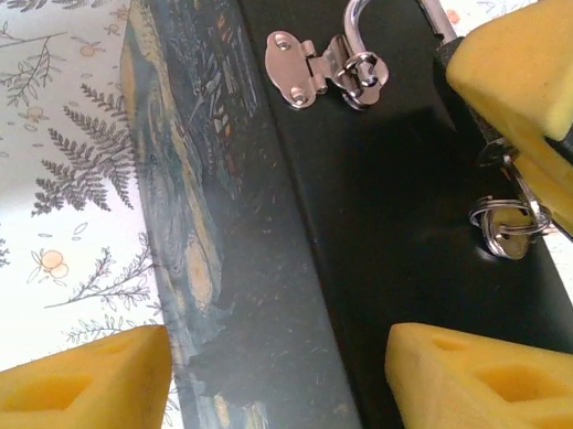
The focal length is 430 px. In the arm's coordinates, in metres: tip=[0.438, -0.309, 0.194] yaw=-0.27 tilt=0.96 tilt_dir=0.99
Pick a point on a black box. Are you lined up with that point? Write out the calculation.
Black box: at (395, 272)
Where the gripper would land if lowered vertically: (221, 359)
Offset right in the image ≈ 0.021 m
Offset up in the image ≈ 0.015 m
Image right, in the arm's axes = (cos(yaw), sin(yaw)) = (cos(-0.27), sin(-0.27)) = (0.964, -0.267)
Image up, in the arm's axes = (-sin(yaw), cos(yaw)) = (0.267, 0.964)
Move = offset right × image right + offset up × image up = 0.021 × (0.964, -0.267) + 0.015 × (0.267, 0.964) = (0.024, 0.009) m
New position = tip + move = (0.438, -0.309) + (0.024, 0.009) = (0.462, -0.300) m
Distance to move = √(0.024² + 0.009²) = 0.026 m
Lined up (within 0.02 m)? 0.026 ≥ 0.02, so no
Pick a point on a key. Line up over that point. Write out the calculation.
Key: at (524, 192)
Where the gripper would land if lowered vertically: (221, 359)
Offset right in the image ≈ 0.055 m
Offset up in the image ≈ 0.035 m
Image right, in the arm's axes = (cos(yaw), sin(yaw)) = (cos(-0.27), sin(-0.27)) = (0.964, -0.267)
Image up, in the arm's axes = (-sin(yaw), cos(yaw)) = (0.267, 0.964)
Move = offset right × image right + offset up × image up = 0.055 × (0.964, -0.267) + 0.035 × (0.267, 0.964) = (0.062, 0.019) m
New position = tip + move = (0.438, -0.309) + (0.062, 0.019) = (0.500, -0.290) m
Distance to move = √(0.062² + 0.019²) = 0.065 m
Lined up before moving (within 0.02 m)? 0.065 ≥ 0.02, so no
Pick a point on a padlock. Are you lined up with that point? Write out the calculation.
Padlock: at (395, 10)
Where the gripper would land if lowered vertically: (221, 359)
Offset right in the image ≈ 0.028 m
Offset up in the image ≈ 0.095 m
Image right, in the arm's axes = (cos(yaw), sin(yaw)) = (cos(-0.27), sin(-0.27)) = (0.964, -0.267)
Image up, in the arm's axes = (-sin(yaw), cos(yaw)) = (0.267, 0.964)
Move = offset right × image right + offset up × image up = 0.028 × (0.964, -0.267) + 0.095 × (0.267, 0.964) = (0.052, 0.084) m
New position = tip + move = (0.438, -0.309) + (0.052, 0.084) = (0.490, -0.225) m
Distance to move = √(0.052² + 0.084²) = 0.099 m
Lined up (within 0.02 m)? 0.099 ≥ 0.02, so no
